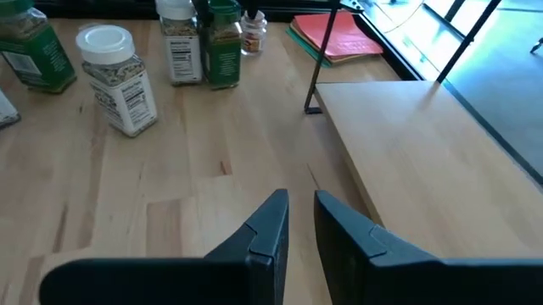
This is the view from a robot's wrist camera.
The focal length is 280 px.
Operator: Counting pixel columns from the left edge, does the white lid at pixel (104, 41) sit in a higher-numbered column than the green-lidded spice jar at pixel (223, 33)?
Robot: no
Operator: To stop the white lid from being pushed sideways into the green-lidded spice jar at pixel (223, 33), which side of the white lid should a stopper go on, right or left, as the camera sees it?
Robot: right
